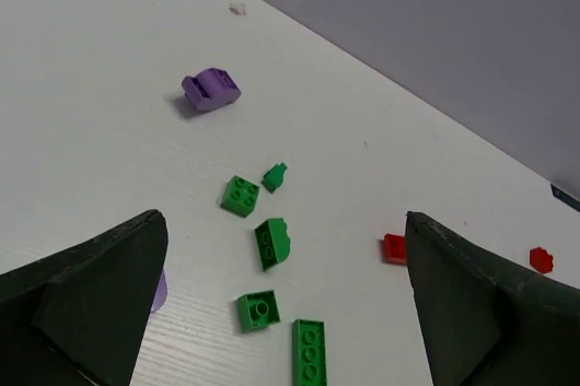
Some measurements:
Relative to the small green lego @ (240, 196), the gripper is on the right.
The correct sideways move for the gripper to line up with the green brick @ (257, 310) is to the left.
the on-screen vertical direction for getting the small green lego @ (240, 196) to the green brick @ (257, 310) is down
